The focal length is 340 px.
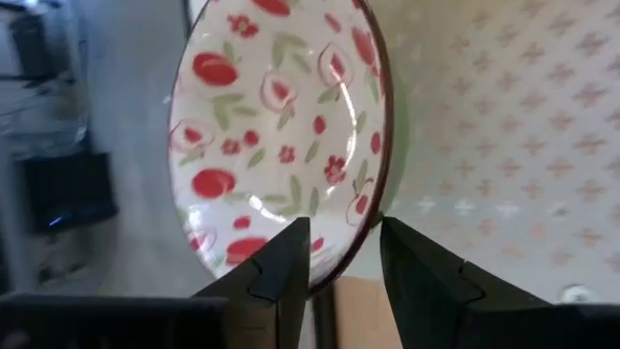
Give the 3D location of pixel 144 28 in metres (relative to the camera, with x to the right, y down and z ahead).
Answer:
(-0.937, -0.828, 1.923)

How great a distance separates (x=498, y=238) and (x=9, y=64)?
3562mm

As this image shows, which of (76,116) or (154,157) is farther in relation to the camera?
(76,116)

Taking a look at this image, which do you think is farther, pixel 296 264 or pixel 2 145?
pixel 2 145

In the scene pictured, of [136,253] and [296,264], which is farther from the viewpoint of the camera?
[136,253]

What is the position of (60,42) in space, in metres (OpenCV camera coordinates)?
(-1.862, -0.986, 2.531)

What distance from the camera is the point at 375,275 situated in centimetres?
17.2

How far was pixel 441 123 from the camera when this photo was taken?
140 millimetres

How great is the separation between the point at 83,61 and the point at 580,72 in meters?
2.967

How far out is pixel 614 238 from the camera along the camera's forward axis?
11.2 cm

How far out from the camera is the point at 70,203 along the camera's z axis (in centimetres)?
222.9

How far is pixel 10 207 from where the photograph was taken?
2.157m

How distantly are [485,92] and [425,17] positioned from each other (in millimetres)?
40

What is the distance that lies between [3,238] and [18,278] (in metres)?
0.284

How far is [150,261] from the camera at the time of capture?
2214 millimetres

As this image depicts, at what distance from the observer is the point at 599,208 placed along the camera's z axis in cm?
11.3

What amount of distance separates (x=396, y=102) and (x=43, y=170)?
8.744 feet

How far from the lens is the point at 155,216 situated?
2.106 m

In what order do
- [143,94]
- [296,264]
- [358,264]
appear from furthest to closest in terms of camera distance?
[143,94] → [358,264] → [296,264]

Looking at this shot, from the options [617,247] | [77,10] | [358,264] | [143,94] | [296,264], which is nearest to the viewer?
[296,264]

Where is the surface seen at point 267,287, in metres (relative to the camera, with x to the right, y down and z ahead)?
(-0.008, 0.021, 0.063)

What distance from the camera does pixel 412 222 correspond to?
0.154 metres

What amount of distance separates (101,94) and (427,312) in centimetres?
273.0
